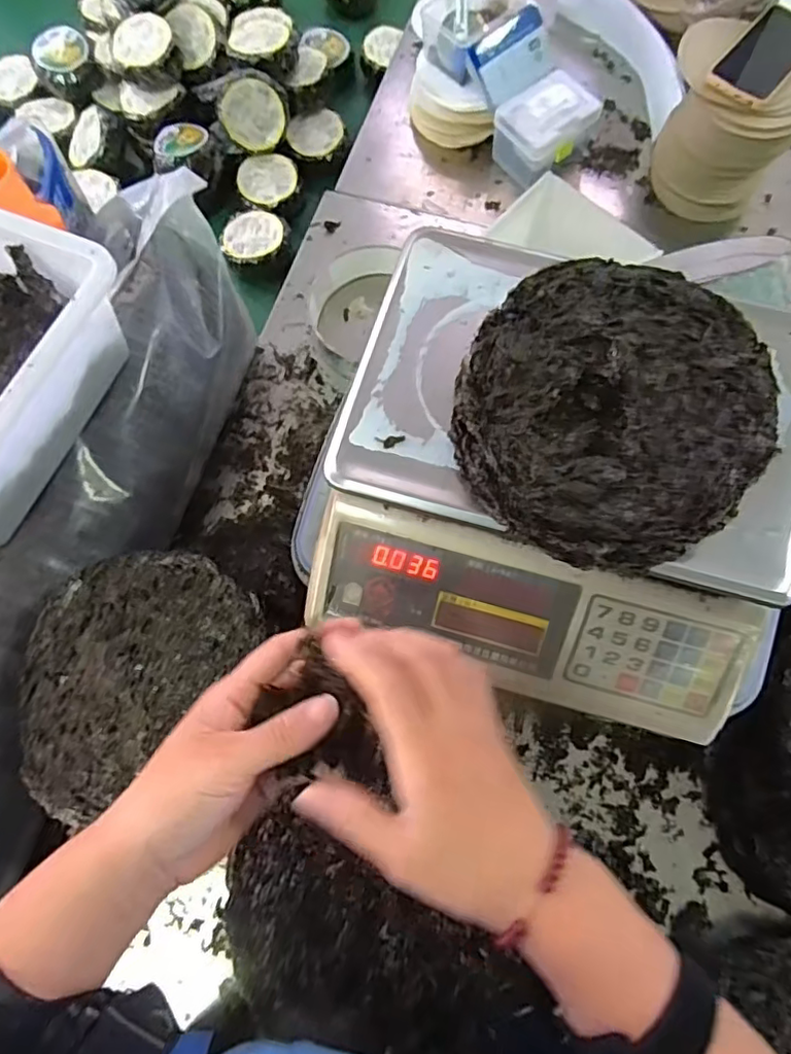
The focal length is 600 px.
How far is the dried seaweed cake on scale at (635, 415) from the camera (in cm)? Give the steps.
Edge pixels: (451, 410), (779, 413)
Physical size ≈ 21.6 cm
Apparent size = sqrt((779 - 451)^2 + (413 - 410)^2) = 328 px
Depth = focal length * physical size / apparent size = 600 * 21.6 / 328 = 39.5 cm
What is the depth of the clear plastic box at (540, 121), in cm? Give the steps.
Edge pixels: (493, 160), (589, 91)
Physical size ≈ 16.4 cm
Apparent size = sqrt((589 - 493)^2 + (160 - 91)^2) = 118 px
Depth = focal length * physical size / apparent size = 600 * 16.4 / 118 = 83.4 cm
